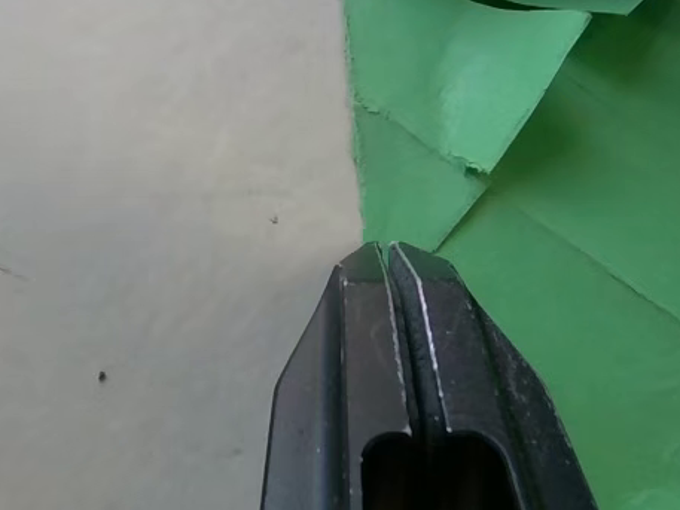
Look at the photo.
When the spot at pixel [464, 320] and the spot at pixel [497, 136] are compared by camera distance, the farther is the spot at pixel [497, 136].
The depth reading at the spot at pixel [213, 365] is nine centimetres.
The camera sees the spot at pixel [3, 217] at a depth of ten centimetres.
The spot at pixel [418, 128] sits eleven centimetres from the camera.
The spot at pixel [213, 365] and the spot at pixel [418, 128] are six centimetres apart.
